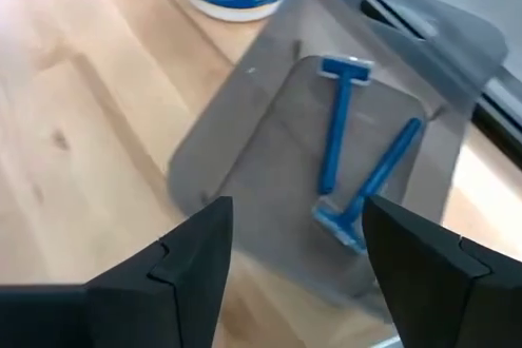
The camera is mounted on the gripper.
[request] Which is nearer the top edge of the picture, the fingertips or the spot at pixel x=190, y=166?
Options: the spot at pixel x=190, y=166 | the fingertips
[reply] the spot at pixel x=190, y=166
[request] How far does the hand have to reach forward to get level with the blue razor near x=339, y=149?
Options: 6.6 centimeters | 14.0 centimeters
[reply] 14.0 centimeters
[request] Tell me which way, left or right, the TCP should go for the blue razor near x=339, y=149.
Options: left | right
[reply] right
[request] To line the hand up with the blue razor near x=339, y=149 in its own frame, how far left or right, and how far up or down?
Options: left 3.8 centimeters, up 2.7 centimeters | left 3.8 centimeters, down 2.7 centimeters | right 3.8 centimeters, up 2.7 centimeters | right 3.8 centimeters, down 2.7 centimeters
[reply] right 3.8 centimeters, down 2.7 centimeters
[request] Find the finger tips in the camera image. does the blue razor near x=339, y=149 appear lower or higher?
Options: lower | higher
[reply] higher
